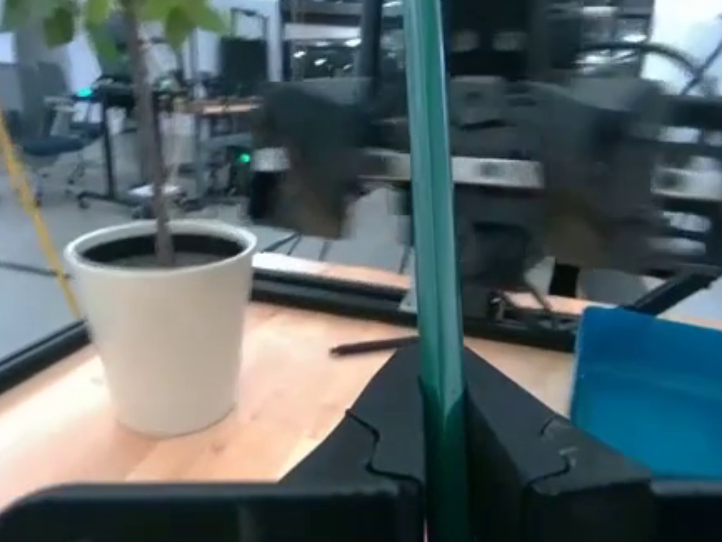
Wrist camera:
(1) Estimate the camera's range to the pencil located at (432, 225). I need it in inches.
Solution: around 3.6 inches
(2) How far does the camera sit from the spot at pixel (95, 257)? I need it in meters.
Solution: around 0.412 meters
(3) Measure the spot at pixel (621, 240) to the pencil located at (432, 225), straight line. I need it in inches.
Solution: around 4.3 inches
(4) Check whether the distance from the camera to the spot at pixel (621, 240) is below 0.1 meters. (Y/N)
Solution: N
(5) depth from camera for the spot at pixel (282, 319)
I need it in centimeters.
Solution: around 62.9 centimeters
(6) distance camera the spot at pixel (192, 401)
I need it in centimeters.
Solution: around 40.5 centimeters
